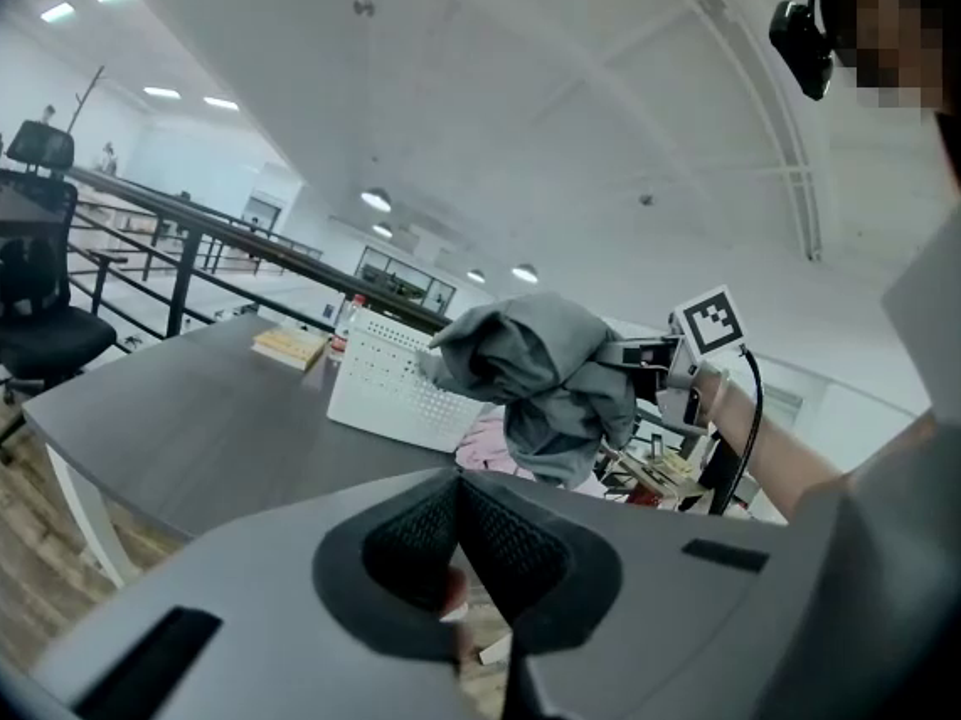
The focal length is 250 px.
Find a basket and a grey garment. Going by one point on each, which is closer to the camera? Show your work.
Basket: at (382, 394), depth ≈ 50.2 cm
Grey garment: at (522, 352), depth ≈ 27.0 cm
Comparison: 27.0 < 50.2
Closer to the camera: grey garment
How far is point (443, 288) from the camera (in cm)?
720.6
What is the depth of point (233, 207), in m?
3.667
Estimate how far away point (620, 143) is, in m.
2.196
